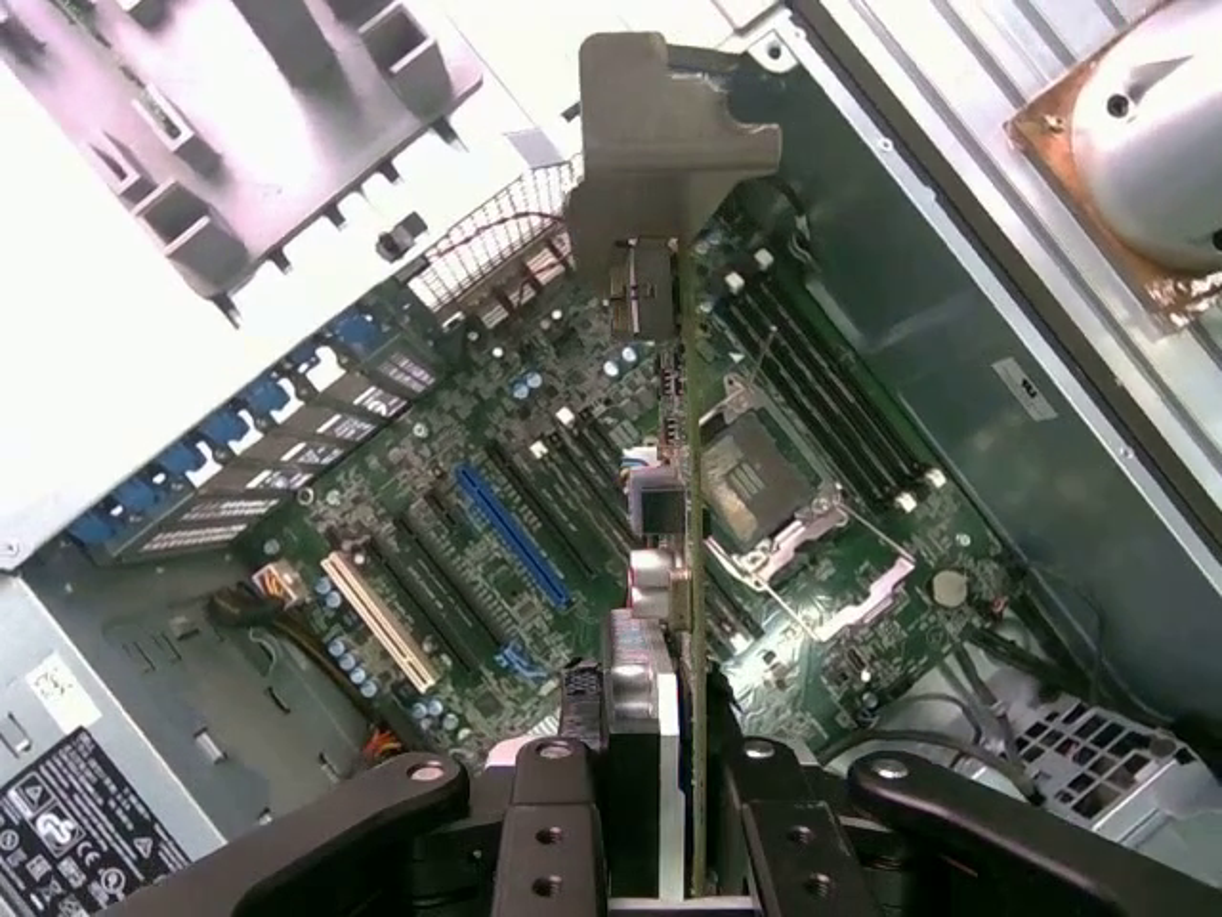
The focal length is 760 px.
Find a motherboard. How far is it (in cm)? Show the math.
Position in the image: (451, 564)
Edge pixels: (378, 714), (872, 378)
Span in the image = √((872 - 378)² + (714 - 378)²) = 597 px
True span ≈ 31.8 cm
Distance from the camera = focal length × true span / span in the image = 760 × 31.8 / 597 = 40.5 cm
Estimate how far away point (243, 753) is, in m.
0.294
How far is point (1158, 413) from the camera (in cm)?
43.9
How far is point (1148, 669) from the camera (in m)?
0.362
